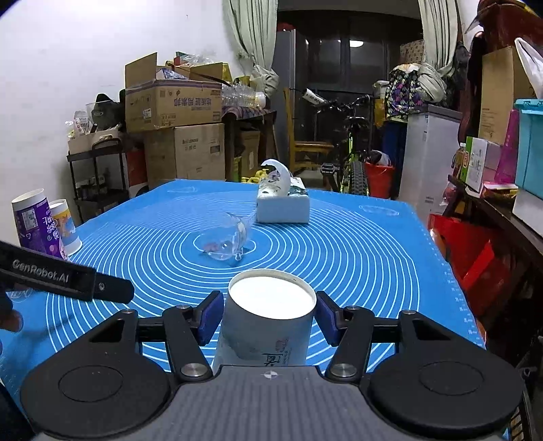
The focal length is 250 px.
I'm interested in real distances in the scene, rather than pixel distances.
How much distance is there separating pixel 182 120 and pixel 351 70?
2566mm

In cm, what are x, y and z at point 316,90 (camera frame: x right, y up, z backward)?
(54.4, 184.2, -275.4)

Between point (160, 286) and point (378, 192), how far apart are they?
216.0 cm

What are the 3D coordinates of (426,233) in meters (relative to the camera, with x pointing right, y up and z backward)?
(0.293, 0.007, -0.419)

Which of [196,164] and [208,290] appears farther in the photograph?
[196,164]

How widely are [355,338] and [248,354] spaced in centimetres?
5.9

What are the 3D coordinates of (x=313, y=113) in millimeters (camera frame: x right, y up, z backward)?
(498, 1542, -2853)

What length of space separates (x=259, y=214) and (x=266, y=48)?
6.429 feet

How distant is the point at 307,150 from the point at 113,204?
163.4 centimetres

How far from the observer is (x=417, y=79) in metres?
1.433

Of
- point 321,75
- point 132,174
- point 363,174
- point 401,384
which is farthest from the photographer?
point 321,75

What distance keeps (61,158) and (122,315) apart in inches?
58.12

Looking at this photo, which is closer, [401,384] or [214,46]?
[401,384]

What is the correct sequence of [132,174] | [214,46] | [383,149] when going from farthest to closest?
[383,149] → [214,46] → [132,174]

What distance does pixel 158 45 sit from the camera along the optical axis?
4.233ft

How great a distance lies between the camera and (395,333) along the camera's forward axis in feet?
0.275

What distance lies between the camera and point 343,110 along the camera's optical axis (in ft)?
4.620

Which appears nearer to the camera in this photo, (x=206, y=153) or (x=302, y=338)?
(x=302, y=338)

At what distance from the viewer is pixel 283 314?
0.369ft

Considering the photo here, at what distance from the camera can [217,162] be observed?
4.468 feet

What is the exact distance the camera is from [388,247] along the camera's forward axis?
0.369 metres

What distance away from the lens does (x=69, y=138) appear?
915 millimetres

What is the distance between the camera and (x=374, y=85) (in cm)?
233.9
